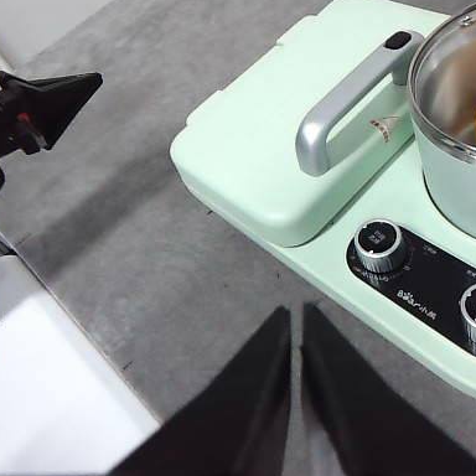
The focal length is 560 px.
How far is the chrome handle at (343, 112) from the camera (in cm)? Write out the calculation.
True span ~ 13.5 cm
Opposite edges: (299, 162), (415, 31)
Apparent span = sqrt((415 - 299)**2 + (162 - 31)**2) = 175 px
Distance from the camera = focal length * true span / apparent span = 560 * 13.5 / 175 = 43.2 cm
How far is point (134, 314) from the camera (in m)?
0.49
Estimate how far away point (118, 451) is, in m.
0.42
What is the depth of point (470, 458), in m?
0.07
